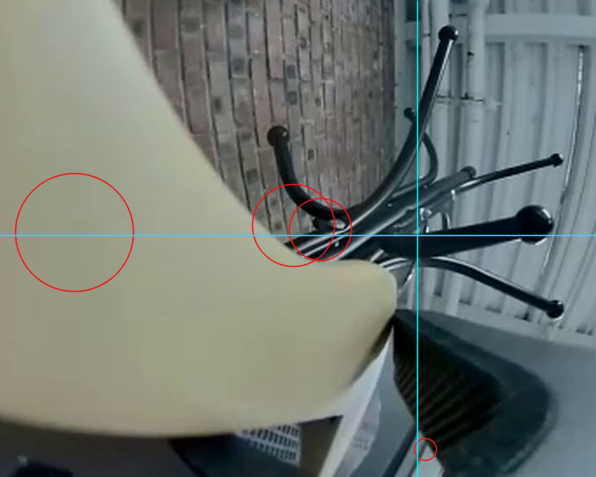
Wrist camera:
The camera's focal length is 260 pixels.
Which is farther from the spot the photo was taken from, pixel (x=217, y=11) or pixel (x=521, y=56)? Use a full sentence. Comparing pixel (x=521, y=56) and pixel (x=217, y=11), the more distant object is pixel (x=521, y=56).
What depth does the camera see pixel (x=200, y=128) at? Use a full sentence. The camera depth at pixel (x=200, y=128) is 22.3 inches.
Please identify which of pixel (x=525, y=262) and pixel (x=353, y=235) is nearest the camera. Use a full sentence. Weighing pixel (x=525, y=262) against pixel (x=353, y=235) for camera distance, the nearer is pixel (x=353, y=235).
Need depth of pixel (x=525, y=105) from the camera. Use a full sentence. Looking through the camera, pixel (x=525, y=105) is about 38.1 inches away.
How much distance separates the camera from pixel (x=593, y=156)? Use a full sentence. The distance from the camera to pixel (x=593, y=156) is 31.8 inches.
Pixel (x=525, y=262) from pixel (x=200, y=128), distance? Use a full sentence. From pixel (x=525, y=262) to pixel (x=200, y=128) it is 75.0 inches.
